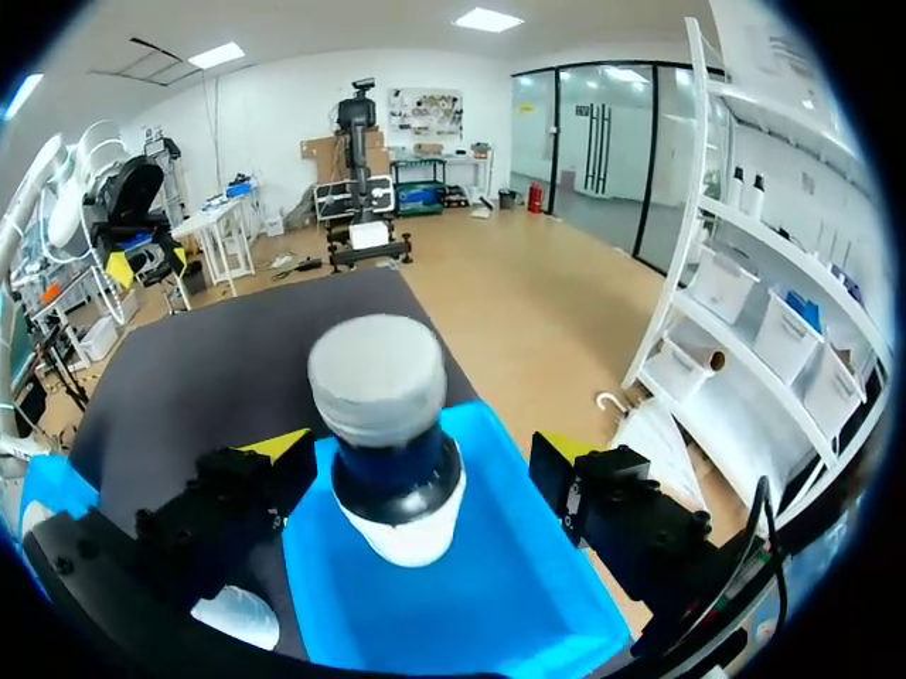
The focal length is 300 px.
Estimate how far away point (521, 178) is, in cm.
416.3
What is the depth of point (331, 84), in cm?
270.0
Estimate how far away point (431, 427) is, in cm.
9.0
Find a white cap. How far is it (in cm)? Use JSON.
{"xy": [375, 367], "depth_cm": 8.2}
